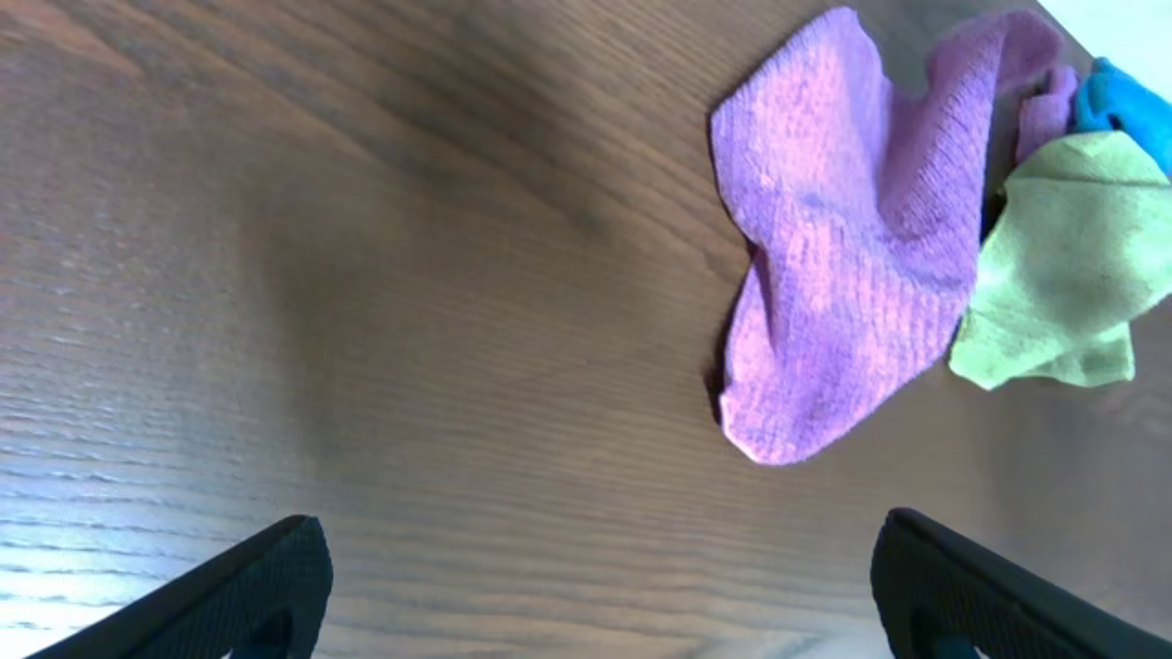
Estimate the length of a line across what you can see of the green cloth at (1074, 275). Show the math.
Actual size ≈ 19.3 cm
Opposite edges: (1045, 377), (1116, 132)
Size in pixels = √((1116 - 1045)² + (377 - 132)²) = 255 px
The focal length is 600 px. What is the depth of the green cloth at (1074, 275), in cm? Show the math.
Depth = focal length × actual size / size in pixels = 600 × 19.3 / 255 = 45.4 cm
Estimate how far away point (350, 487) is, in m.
0.22
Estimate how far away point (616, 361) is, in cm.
27.7
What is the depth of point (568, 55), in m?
0.27
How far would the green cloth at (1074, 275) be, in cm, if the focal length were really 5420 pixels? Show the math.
Depth = focal length × actual size / size in pixels = 5420 × 19.3 / 255 = 410.2 cm
